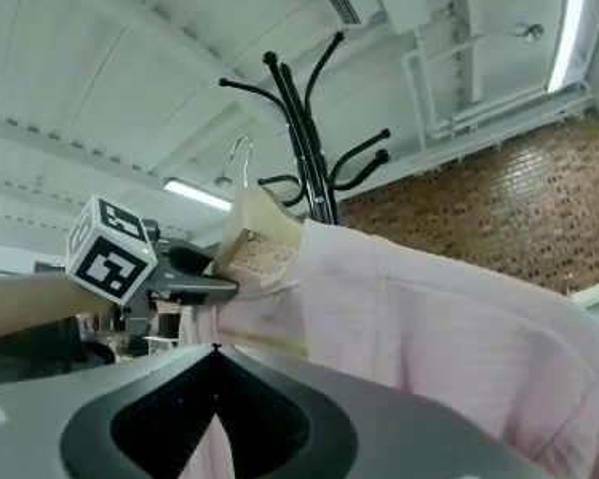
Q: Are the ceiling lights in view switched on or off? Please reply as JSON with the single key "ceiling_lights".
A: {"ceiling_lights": "on"}
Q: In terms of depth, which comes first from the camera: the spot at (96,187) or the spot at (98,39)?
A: The spot at (98,39).
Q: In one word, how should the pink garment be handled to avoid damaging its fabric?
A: Gently
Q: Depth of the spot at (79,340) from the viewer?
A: 0.50 meters.
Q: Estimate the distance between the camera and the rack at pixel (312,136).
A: 0.46 meters.
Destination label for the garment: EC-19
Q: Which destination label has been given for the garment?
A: EC-19
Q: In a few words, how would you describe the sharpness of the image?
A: Somewhat soft and slightly blurry
